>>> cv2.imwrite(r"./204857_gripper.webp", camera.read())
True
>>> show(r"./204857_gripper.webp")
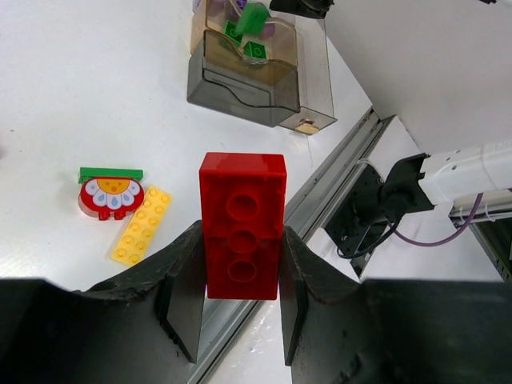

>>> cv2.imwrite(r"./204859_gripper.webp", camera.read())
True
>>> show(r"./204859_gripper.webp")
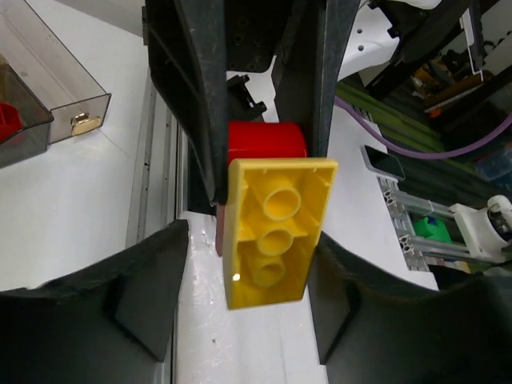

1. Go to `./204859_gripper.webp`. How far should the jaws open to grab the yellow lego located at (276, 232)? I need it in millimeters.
around 33mm
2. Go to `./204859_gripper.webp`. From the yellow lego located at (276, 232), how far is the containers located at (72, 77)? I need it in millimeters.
around 444mm
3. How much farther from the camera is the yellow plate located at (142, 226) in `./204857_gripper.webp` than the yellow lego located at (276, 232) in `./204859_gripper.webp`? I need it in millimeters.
258mm
